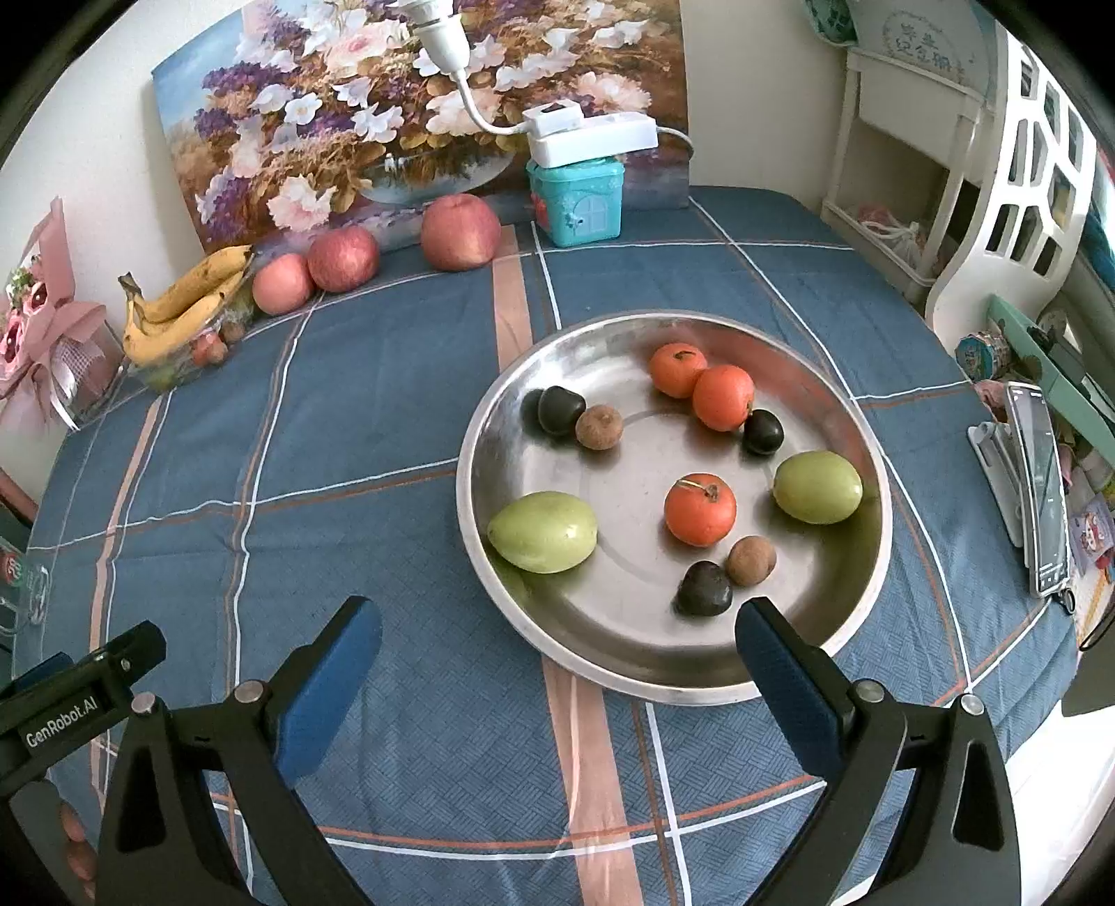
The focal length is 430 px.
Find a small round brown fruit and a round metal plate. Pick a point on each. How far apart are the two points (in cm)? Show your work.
Small round brown fruit: at (601, 423), depth ~ 22.8 cm
Round metal plate: at (605, 617), depth ~ 19.4 cm
Difference in the image plane ~ 9.5 cm
Depth difference = 22.8 - 19.4 = 3.4 cm
Total distance = sqrt(difference in the image plane**2 + depth difference**2) = sqrt(9.5**2 + 3.4**2) = 10.1 cm
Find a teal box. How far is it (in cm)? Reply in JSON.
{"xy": [578, 199], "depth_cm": 32.4}
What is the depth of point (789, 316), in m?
0.29
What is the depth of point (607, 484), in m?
0.23
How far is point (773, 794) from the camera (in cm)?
13.8
